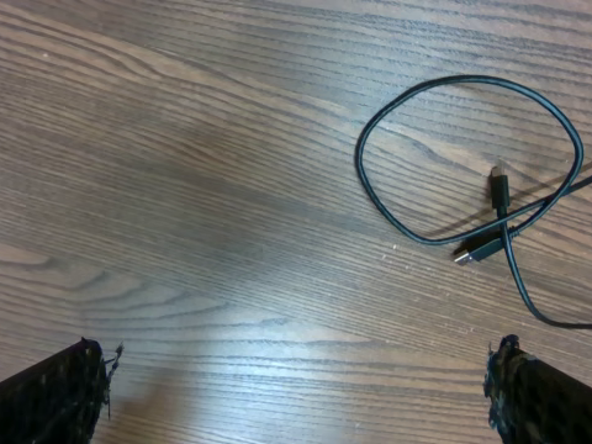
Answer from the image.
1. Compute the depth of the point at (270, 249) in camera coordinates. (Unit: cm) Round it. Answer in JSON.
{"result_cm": 30}
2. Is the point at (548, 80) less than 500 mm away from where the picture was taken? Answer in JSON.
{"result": true}
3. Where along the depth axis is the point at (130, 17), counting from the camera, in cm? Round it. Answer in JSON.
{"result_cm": 26}
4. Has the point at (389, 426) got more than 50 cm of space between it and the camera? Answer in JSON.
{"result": false}
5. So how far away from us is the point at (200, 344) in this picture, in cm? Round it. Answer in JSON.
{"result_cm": 32}
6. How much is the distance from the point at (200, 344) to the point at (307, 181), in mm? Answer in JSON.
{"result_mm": 156}
